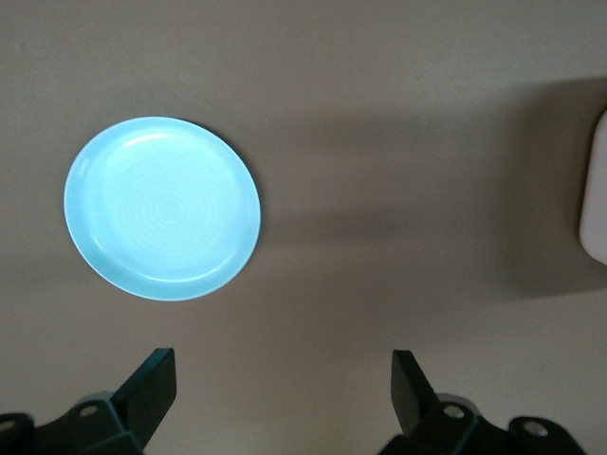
The camera depth at the blue plate at x=162, y=209 is 0.37 m.
The spot at x=325, y=408 is at a depth of 0.47 m.
Along the camera's viewing axis, the spot at x=177, y=394 is 0.44 m out.
In the depth comparison of the spot at x=115, y=325 and the spot at x=255, y=425, the closer one is the spot at x=115, y=325.
The real-world distance between the spot at x=422, y=390 and the blue plate at x=162, y=209 is approximately 0.32 m.
The distance of the spot at x=580, y=260 from the spot at x=325, y=408 is about 0.37 m.
Taking depth into account, the spot at x=115, y=325 and the spot at x=401, y=181 are 0.35 m apart.
